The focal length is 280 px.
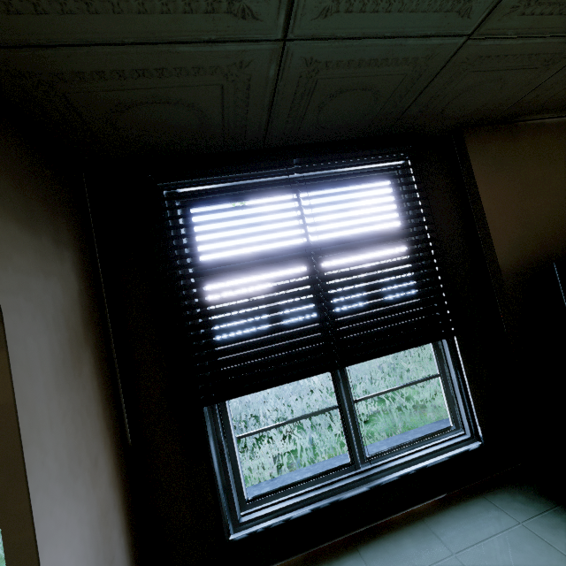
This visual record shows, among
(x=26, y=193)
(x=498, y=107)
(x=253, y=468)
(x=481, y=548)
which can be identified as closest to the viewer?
(x=26, y=193)

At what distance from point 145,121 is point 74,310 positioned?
3.63 ft

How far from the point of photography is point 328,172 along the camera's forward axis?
7.24 feet

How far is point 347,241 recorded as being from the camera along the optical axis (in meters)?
2.24

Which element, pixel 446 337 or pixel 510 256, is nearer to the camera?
pixel 446 337

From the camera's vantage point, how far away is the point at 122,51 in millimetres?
1151

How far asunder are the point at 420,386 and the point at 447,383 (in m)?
3.43

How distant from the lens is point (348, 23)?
1.25m

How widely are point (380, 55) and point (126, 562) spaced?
3.02 metres

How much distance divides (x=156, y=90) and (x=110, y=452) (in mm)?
1948

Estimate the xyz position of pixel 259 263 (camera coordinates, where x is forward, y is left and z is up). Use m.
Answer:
(2.00, 0.17, 0.14)

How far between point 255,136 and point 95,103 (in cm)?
91

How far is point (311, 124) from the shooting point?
192 cm

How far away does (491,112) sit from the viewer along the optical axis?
7.52 ft

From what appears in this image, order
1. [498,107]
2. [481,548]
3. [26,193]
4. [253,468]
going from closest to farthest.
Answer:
[26,193]
[481,548]
[498,107]
[253,468]

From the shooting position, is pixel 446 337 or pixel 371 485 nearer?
pixel 371 485

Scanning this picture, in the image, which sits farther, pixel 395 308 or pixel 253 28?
pixel 395 308

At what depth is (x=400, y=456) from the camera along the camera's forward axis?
6.91ft

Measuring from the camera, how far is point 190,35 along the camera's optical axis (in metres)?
1.15

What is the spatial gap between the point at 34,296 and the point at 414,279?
7.61ft

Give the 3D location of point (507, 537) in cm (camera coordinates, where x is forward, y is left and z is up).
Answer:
(171, -135, -154)

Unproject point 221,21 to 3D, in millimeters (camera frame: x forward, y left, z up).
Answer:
(1120, 243, 1034)

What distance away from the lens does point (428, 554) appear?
171 cm
